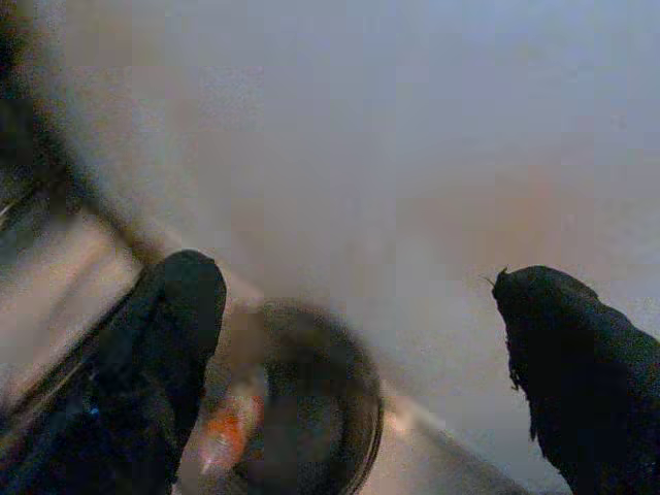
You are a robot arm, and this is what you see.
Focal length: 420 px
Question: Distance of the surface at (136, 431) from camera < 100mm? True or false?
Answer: True.

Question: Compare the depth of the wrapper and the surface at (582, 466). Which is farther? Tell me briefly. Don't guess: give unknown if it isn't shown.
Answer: Of the two, the wrapper and the surface at (582, 466), the farther is the wrapper.

